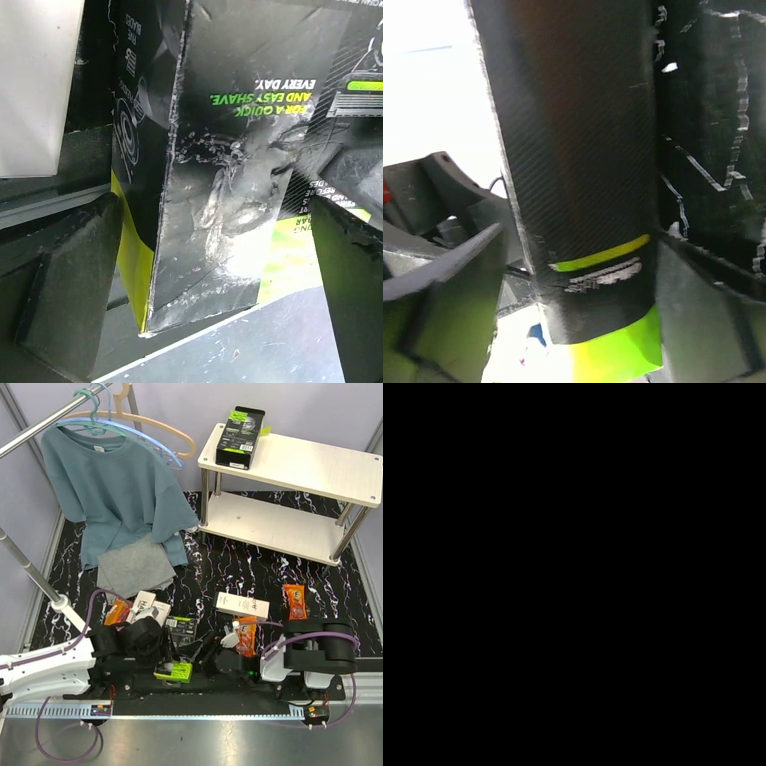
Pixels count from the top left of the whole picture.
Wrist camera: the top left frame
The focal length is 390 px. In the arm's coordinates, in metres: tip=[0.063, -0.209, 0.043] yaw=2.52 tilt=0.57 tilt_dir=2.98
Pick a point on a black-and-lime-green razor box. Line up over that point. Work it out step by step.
Black-and-lime-green razor box: pixel (234, 160)
Where the gripper would land: (220, 204)
Error right in the picture ~ -0.004 m
Error up in the picture ~ 0.033 m
Picture right, in the arm's axes = (cos(yaw), sin(yaw)) = (cos(2.52), sin(2.52)) = (-0.813, 0.582)
Picture up, in the arm's axes = (-sin(yaw), cos(yaw)) = (-0.582, -0.813)
Move = error right * picture right + error up * picture up = -0.004 * (-0.813, 0.582) + 0.033 * (-0.582, -0.813) = (-0.016, -0.029) m
Goal = tip + move = (0.063, -0.209) + (-0.016, -0.029) = (0.047, -0.238) m
Distance to move = sqrt((-0.016)**2 + (-0.029)**2) = 0.033 m
Lined up before the move (within 0.02 m)? 0.033 >= 0.02, so no
